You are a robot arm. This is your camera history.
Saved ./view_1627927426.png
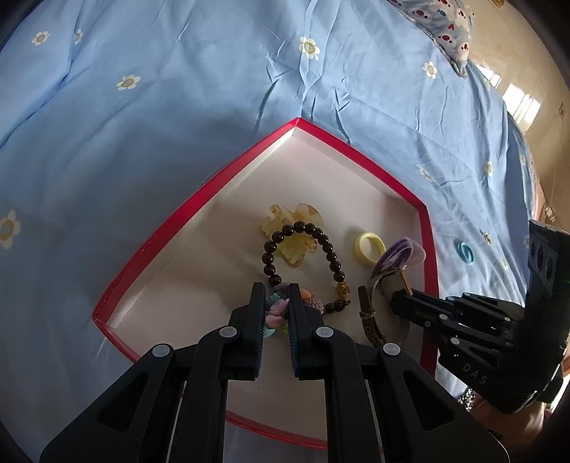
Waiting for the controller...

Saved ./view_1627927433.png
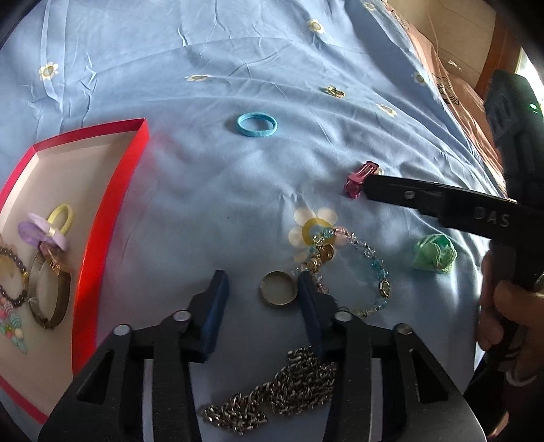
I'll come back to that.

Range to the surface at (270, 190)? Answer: approx. 0.163 m
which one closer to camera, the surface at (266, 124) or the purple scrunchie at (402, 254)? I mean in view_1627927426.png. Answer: the purple scrunchie at (402, 254)
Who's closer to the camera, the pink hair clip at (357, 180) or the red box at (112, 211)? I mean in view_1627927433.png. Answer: the red box
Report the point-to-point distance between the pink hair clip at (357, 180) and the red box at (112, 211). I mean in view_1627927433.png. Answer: approx. 0.197 m
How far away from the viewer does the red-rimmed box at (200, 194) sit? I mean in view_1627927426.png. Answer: approx. 0.132 m
